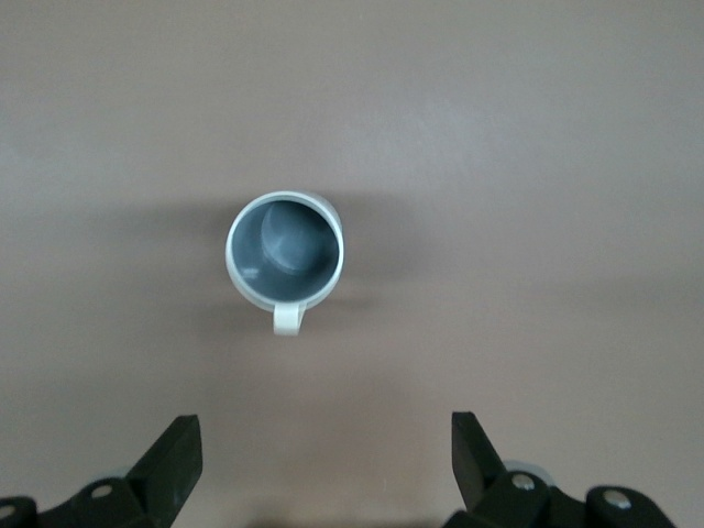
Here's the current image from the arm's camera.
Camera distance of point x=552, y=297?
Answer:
Roughly 40 cm.
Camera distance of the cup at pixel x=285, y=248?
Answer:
That's 39 cm.
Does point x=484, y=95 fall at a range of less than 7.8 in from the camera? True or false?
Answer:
false
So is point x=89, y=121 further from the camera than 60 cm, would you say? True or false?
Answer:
false
